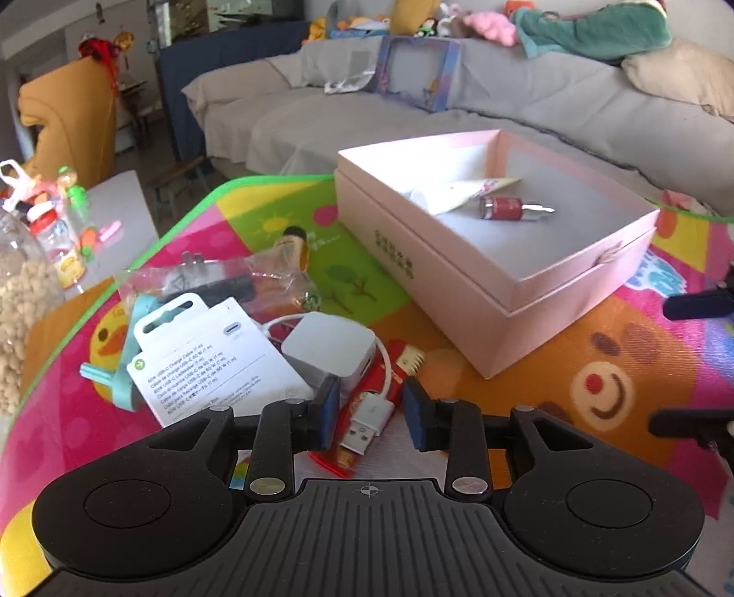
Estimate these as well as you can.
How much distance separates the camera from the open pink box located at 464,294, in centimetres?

17.0cm

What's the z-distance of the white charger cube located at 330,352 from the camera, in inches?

6.6in

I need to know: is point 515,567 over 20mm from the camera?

Yep

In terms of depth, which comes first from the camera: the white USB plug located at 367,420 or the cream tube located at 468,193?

The white USB plug

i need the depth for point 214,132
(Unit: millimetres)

1394mm

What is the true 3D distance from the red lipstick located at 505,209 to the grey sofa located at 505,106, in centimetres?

85.9cm

